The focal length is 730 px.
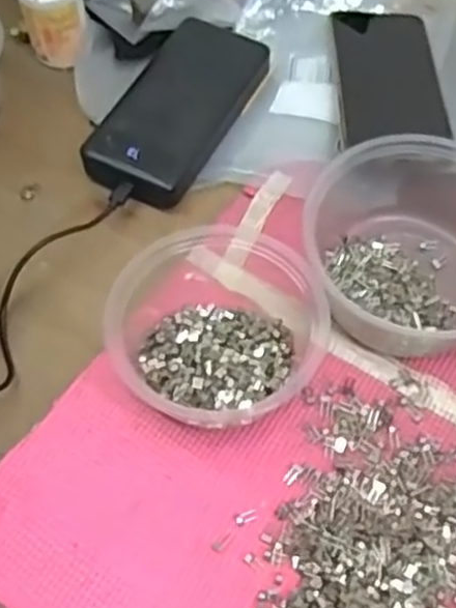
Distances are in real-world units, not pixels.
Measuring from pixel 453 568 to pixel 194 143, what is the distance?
0.317 meters

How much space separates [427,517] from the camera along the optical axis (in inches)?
15.21

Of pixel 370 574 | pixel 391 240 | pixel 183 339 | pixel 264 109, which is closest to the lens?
pixel 370 574

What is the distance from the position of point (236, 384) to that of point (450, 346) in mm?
135

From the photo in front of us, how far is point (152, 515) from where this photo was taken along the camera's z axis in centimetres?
39.4

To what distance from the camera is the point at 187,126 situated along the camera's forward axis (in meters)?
0.514

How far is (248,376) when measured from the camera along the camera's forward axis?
41.7cm

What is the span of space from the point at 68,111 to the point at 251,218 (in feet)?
0.556

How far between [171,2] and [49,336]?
0.871 ft

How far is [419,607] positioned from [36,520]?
0.207 metres

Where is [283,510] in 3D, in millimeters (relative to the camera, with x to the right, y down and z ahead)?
(30, 112, 393)

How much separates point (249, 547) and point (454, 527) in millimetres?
111

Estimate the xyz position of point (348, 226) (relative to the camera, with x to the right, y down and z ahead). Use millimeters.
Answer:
(78, -50, 475)

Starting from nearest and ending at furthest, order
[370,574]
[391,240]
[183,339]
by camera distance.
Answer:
1. [370,574]
2. [183,339]
3. [391,240]

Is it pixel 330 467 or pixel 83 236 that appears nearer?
pixel 330 467

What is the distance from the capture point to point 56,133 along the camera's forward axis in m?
0.546

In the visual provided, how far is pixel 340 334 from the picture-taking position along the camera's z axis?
0.447 metres

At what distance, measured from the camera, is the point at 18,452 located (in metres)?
0.414

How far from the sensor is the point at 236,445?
41.4 centimetres

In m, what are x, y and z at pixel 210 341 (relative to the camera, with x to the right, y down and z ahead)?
(-0.010, 0.022, 0.431)

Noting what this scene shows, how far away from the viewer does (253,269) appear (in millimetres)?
471

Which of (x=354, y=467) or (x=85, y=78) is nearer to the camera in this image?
(x=354, y=467)

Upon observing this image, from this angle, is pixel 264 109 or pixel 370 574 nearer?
pixel 370 574
